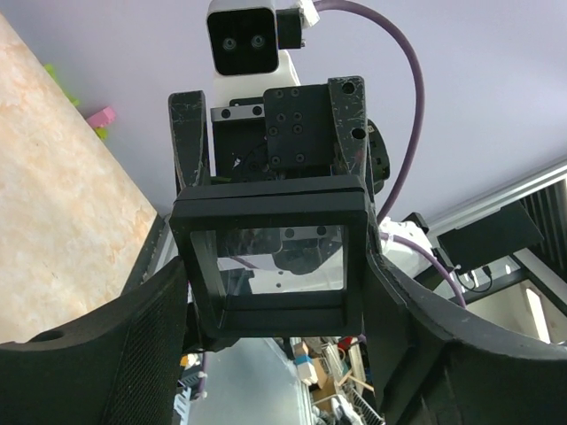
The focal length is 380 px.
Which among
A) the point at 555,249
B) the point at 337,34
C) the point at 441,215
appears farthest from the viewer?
the point at 555,249

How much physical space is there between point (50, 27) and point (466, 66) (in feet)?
2.323

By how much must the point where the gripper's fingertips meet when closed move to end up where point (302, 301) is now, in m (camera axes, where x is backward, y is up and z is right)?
(-0.015, -0.019, 0.009)

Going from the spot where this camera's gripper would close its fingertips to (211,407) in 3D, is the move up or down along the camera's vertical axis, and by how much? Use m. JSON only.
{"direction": "down", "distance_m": 0.273}

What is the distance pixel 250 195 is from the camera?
137mm

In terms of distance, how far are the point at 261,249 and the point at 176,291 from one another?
0.042m

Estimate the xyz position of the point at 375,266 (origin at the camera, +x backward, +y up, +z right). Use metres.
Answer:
(-0.131, -0.019, 0.031)

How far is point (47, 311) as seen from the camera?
0.381 m

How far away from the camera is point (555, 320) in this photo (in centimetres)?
417.7

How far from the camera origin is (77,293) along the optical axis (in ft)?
1.410

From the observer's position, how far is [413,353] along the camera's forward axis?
89 millimetres

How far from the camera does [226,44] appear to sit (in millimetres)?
237

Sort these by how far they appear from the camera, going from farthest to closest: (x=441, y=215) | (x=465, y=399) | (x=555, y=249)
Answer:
(x=555, y=249) > (x=441, y=215) > (x=465, y=399)

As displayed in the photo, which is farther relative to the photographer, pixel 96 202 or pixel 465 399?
pixel 96 202

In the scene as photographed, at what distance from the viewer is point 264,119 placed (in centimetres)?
23.7

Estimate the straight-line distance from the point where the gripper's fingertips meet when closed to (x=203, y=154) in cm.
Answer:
9.0

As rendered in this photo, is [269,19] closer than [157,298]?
No

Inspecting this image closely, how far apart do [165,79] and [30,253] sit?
389 mm

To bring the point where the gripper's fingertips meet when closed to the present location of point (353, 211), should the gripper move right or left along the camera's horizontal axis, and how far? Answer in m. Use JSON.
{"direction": "right", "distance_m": 0.024}

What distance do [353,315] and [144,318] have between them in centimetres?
9.4

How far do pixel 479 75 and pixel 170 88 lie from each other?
554mm

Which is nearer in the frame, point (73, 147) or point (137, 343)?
point (137, 343)

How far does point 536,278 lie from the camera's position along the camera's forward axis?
14.037 ft

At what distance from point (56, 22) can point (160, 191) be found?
0.330 m

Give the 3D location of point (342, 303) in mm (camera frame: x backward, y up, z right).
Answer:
(-160, -38, 25)

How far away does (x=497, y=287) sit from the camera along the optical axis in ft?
15.122

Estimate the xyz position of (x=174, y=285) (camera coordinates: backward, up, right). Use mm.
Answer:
(-112, -21, -32)
